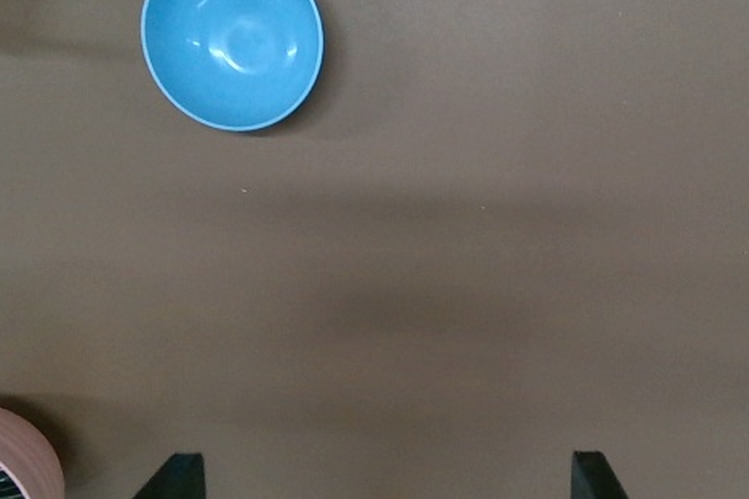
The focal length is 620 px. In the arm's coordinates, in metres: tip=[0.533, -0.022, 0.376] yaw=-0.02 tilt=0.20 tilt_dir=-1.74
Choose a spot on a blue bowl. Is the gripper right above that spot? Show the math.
Blue bowl: at (229, 27)
Where the gripper would land: (428, 179)
Gap right in the picture ≈ -0.154 m
Gap up in the picture ≈ 0.127 m
Picture right, in the arm's axes = (cos(yaw), sin(yaw)) = (cos(-0.02), sin(-0.02)) = (1.000, -0.020)
Picture up, in the arm's axes = (-sin(yaw), cos(yaw)) = (0.020, 1.000)
Move = gap right × picture right + gap up × picture up = -0.154 × (1.000, -0.020) + 0.127 × (0.020, 1.000) = (-0.151, 0.130) m
Target = tip + move = (0.533, -0.022) + (-0.151, 0.130) = (0.382, 0.108) m
Distance to move = √((-0.151)² + 0.130²) = 0.199 m
Lined up (within 0.02 m)? 0.199 ≥ 0.02, so no
